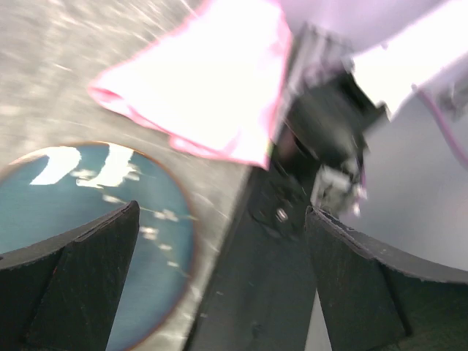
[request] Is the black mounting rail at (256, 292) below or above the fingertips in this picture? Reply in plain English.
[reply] The black mounting rail at (256, 292) appears below the fingertips in the picture.
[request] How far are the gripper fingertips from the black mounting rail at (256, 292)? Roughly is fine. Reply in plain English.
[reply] About 20 centimeters straight-line.
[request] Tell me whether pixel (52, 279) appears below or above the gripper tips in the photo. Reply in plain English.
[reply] In the photo, pixel (52, 279) is below the gripper tips.
